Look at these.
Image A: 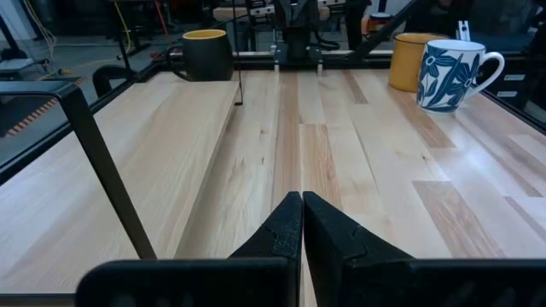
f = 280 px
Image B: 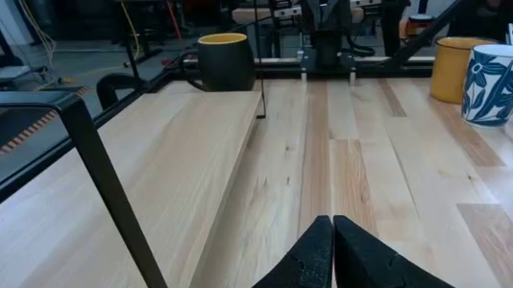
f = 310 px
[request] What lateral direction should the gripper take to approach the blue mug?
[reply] right
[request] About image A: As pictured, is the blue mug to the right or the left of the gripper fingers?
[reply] right
